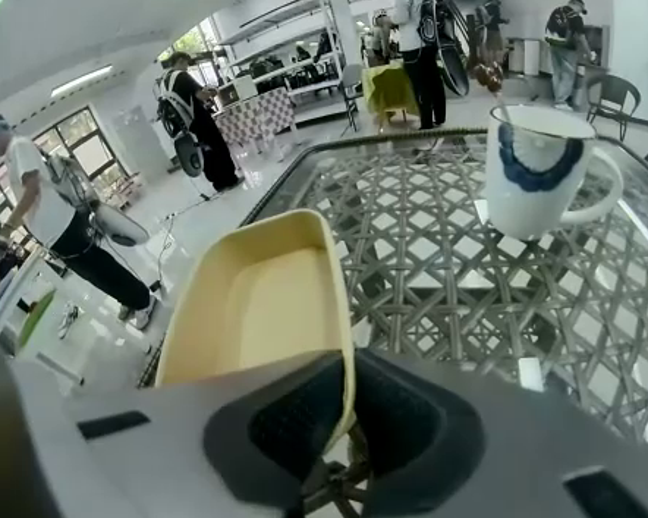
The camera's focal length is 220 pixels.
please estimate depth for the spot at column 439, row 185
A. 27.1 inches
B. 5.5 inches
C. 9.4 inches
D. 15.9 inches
C

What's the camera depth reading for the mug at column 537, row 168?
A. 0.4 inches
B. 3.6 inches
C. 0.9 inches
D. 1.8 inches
B

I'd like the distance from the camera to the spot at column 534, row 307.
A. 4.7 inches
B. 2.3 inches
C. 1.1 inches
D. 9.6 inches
A

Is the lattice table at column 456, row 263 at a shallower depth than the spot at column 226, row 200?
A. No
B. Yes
B

